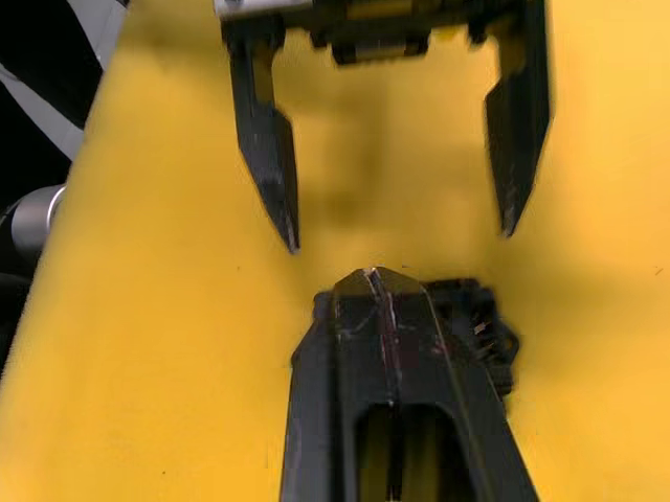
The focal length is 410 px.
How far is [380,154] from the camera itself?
7.36 inches

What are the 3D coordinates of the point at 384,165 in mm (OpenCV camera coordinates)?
(23, -37, 185)

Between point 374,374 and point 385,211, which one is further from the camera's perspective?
point 385,211

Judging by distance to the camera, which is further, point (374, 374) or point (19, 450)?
point (19, 450)

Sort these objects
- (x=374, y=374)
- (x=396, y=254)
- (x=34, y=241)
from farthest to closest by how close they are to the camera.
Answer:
(x=34, y=241), (x=396, y=254), (x=374, y=374)

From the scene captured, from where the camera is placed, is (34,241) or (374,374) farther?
(34,241)

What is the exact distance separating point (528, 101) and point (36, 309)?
19.9 centimetres

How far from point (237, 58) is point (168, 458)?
0.138m

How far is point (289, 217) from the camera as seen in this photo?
0.448 feet

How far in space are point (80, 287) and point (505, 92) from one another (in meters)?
0.179

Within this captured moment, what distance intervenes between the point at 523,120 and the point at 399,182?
2.56 inches

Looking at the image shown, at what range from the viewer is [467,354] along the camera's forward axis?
0.066 meters

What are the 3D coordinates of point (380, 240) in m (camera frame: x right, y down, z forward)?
(0.020, -0.003, 0.173)

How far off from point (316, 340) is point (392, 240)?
0.109 m

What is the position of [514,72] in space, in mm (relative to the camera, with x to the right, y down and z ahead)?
(57, -56, 128)

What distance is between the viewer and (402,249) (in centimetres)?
17.1

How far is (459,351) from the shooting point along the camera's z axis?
0.215 ft

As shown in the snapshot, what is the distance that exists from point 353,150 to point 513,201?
0.081m

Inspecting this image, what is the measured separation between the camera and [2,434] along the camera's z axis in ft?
0.482

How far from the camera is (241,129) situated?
13.0cm

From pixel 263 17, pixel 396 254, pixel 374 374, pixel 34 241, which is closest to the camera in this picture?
pixel 374 374

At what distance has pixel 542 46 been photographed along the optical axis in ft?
0.395

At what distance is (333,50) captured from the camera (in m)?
0.141
